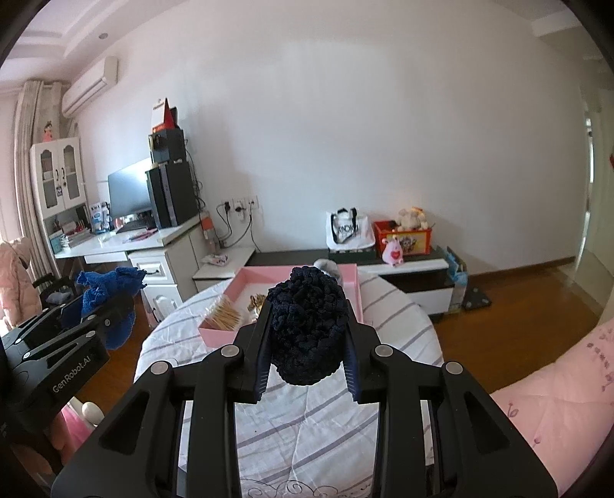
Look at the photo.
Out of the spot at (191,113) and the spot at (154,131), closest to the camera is the spot at (154,131).
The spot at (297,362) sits 0.091 m from the camera.
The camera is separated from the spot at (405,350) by 0.347 m.
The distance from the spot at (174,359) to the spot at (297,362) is 0.409 m.
